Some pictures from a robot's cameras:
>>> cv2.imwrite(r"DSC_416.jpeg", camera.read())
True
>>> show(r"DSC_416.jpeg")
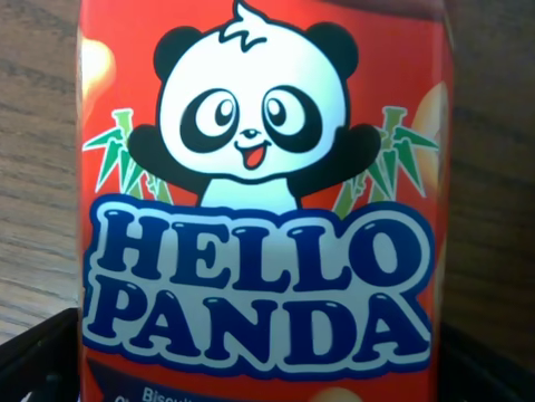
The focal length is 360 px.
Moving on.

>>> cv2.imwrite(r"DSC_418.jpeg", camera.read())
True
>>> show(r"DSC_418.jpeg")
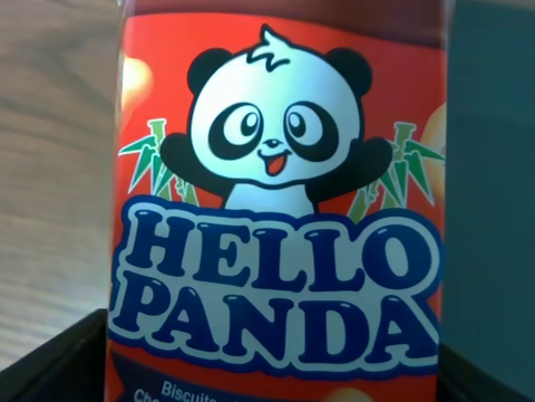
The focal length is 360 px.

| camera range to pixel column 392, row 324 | 69 mm |
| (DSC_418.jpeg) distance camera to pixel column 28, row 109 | 239 mm |
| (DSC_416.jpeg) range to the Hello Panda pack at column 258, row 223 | 65 mm |
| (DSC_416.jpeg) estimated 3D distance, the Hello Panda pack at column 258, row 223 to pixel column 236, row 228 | 4 mm |
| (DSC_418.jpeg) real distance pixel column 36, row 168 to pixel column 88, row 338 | 209 mm |
